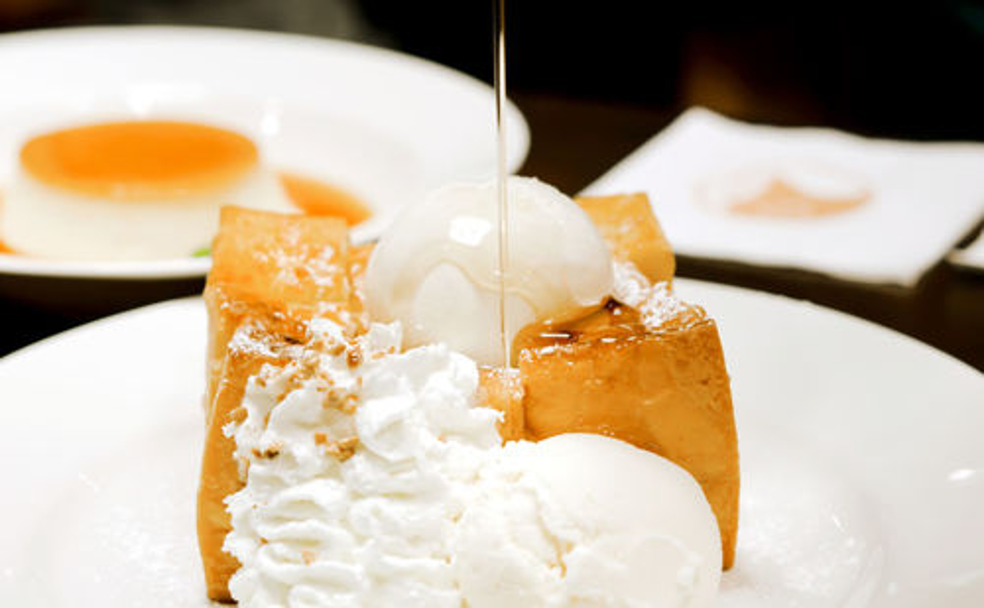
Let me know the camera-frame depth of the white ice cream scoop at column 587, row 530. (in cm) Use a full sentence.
Along the camera's viewing axis, the white ice cream scoop at column 587, row 530 is 38.3 centimetres out.

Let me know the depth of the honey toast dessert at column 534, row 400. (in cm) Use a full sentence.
Along the camera's viewing axis, the honey toast dessert at column 534, row 400 is 41.2 centimetres out.

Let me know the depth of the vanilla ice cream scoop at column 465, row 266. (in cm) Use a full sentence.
Along the camera's viewing axis, the vanilla ice cream scoop at column 465, row 266 is 42.6 centimetres out.

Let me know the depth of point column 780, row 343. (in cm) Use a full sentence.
Along the camera's viewing axis, point column 780, row 343 is 49.4 centimetres out.

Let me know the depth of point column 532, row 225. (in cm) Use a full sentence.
Along the camera's viewing axis, point column 532, row 225 is 43.2 centimetres out.

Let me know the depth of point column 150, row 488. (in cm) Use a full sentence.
Along the camera's viewing axis, point column 150, row 488 is 44.8 centimetres out.

